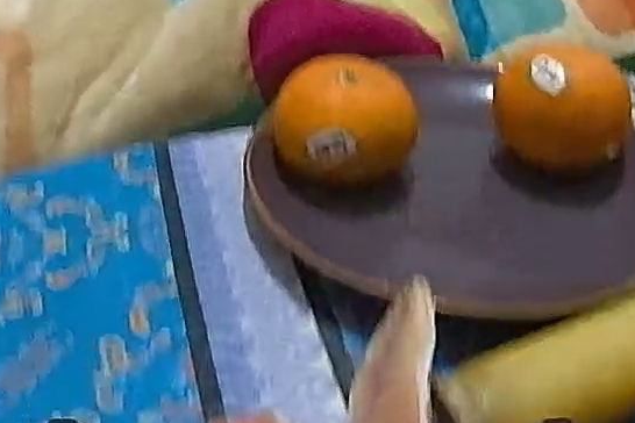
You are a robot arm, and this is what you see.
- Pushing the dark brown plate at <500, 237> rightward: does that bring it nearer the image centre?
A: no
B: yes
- A
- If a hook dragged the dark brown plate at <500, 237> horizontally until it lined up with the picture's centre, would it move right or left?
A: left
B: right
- A
